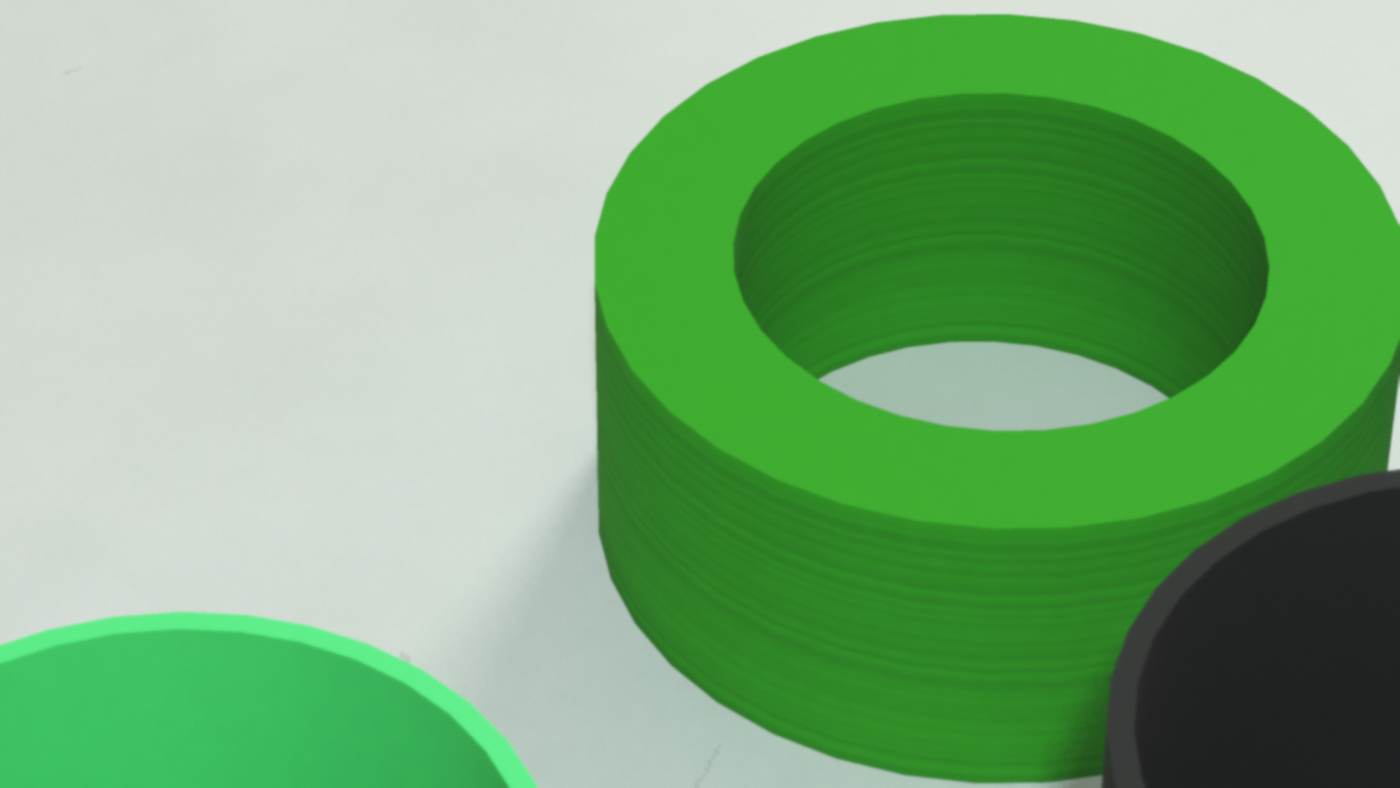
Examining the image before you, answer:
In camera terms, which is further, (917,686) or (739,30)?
(739,30)

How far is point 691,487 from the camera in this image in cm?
66.5

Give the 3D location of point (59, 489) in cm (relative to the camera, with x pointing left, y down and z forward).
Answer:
(9.5, 1.4, 72.0)

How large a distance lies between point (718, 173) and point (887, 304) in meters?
0.049

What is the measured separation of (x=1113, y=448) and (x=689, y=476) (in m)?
0.058

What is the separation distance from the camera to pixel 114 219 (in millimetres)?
769

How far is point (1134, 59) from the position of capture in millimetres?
721

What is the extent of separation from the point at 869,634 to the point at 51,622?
4.84 inches

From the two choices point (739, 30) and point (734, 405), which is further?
point (739, 30)

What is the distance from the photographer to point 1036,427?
73.1 cm

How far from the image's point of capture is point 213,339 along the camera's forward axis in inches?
29.39

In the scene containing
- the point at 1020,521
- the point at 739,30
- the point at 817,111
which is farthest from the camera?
the point at 739,30

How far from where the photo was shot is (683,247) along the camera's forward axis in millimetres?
687

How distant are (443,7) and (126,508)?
0.132m

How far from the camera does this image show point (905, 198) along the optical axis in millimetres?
726

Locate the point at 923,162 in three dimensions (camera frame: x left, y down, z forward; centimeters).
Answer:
(-3.3, -3.5, 72.2)

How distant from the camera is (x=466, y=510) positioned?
28.22 inches

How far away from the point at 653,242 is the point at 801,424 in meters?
0.044

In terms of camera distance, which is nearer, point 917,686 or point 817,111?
point 917,686

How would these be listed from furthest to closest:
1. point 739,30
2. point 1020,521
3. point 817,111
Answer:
point 739,30 → point 817,111 → point 1020,521

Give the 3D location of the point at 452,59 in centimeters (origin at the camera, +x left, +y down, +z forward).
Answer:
(4.1, -5.5, 80.1)

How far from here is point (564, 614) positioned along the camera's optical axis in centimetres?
70.0
